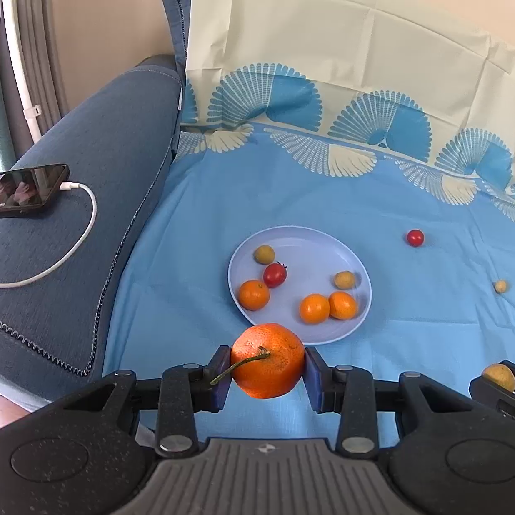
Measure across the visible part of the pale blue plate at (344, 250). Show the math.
True size ≈ 19.8 cm
Edge pixels: (231, 255), (368, 311)
Apparent size = √((368 - 231)² + (311 - 255)²) = 148 px
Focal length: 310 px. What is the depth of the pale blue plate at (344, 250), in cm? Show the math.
Distance = focal length · true size / apparent size = 310 · 19.8 / 148 = 41.5 cm
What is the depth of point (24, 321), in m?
0.21
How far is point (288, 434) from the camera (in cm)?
30.2
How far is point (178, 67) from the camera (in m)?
0.57
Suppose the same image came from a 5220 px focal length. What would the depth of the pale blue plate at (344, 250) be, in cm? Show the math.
Distance = focal length · true size / apparent size = 5220 · 19.8 / 148 = 698.4 cm
